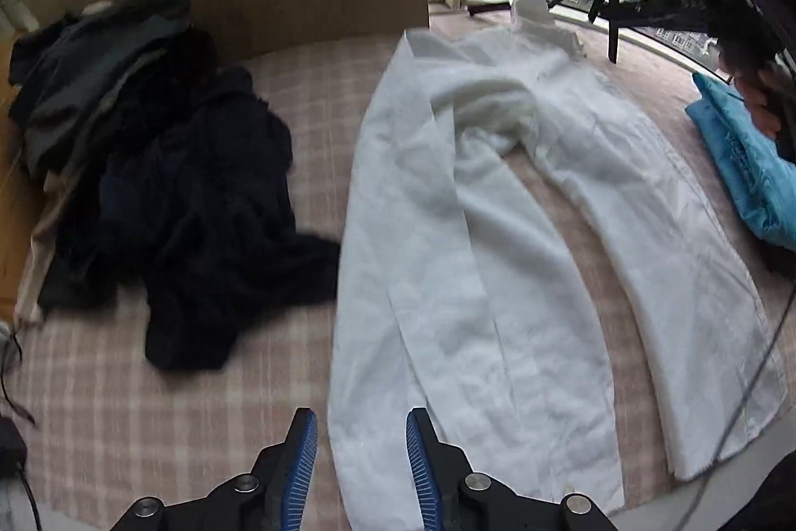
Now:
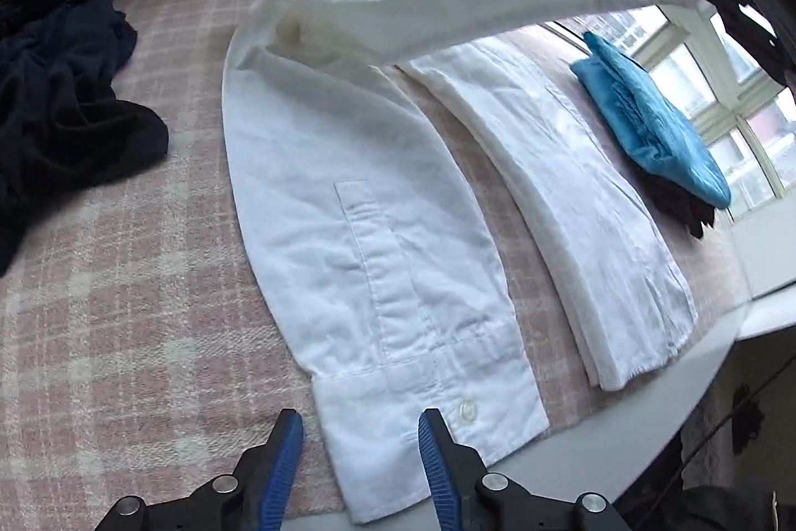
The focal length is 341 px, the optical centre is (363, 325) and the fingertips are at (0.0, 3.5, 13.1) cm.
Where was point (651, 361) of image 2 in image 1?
[728, 449]
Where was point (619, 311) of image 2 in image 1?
[704, 408]
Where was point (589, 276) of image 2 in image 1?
[682, 381]
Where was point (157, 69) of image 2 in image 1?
[323, 179]
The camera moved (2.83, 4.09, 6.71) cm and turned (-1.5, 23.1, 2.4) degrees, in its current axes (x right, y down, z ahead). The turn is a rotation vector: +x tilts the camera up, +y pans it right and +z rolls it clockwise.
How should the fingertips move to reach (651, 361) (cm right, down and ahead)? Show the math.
Match in image 1: (728, 449)
Lens distortion: too large to triangulate
Depth ~ 18.5 cm
Right of the camera ~ 21.5 cm
Down from the camera ~ 2.6 cm
From the fingertips = (right, down, depth) - fingertips = (21.5, 2.6, 18.5) - (0.0, 3.5, 13.1) = (21.5, -0.9, 5.4) cm
If I closed now, would that point be between the fingertips? no
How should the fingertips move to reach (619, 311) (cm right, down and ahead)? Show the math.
Match in image 1: (704, 408)
Lens distortion: too large to triangulate
Depth ~ 18.4 cm
Right of the camera ~ 17.4 cm
Down from the camera ~ -1.0 cm
From the fingertips = (right, down, depth) - fingertips = (17.4, -1.0, 18.4) - (0.0, 3.5, 13.1) = (17.4, -4.5, 5.3) cm
If I closed now, would that point be between the fingertips? no
